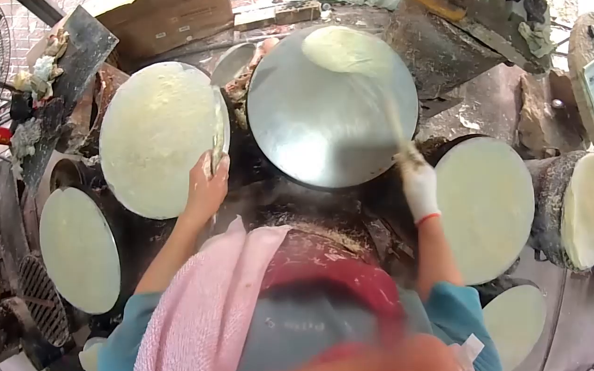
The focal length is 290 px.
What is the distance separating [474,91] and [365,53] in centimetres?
112.3

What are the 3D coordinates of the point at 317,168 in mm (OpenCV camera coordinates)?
(44, -37, 632)

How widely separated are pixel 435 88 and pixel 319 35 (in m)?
0.49

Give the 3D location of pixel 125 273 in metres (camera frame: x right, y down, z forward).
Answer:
(-0.491, 0.252, 0.690)

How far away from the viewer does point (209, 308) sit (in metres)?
0.23

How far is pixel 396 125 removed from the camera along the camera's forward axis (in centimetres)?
58.0

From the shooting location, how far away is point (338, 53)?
23.30 inches

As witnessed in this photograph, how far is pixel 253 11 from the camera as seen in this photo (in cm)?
132.0

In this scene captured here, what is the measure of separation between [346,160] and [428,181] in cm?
18.6

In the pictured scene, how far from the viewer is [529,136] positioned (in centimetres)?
118.0

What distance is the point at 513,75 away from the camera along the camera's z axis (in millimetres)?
1278

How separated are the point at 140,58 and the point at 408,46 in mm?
1475

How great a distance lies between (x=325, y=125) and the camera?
617 millimetres

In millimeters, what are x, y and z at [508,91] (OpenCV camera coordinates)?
(1260, -562, 1325)

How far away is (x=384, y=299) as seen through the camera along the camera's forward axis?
0.986ft

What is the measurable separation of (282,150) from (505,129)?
143.0 cm

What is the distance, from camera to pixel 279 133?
62.8cm
